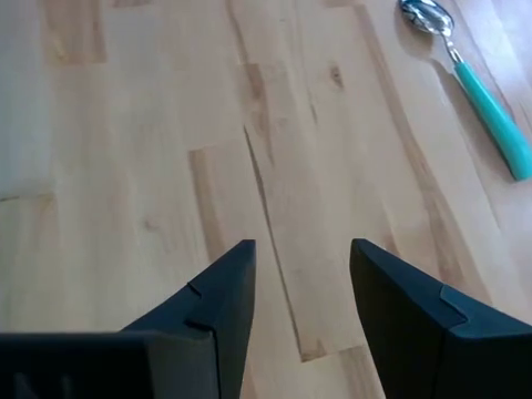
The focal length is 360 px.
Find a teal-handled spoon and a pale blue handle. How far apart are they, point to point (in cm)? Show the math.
Teal-handled spoon: at (430, 18), depth ≈ 31.1 cm
Pale blue handle: at (517, 150), depth ≈ 28.4 cm
Difference in the image plane ≈ 13.1 cm
Depth difference = 31.1 - 28.4 = 2.7 cm
Straight-line distance = sqrt(difference in the image plane^2 + depth difference^2) = sqrt(13.1^2 + 2.7^2) = 13.4 cm
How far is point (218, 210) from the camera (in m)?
0.25
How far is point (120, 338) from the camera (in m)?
0.04
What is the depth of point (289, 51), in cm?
29.1
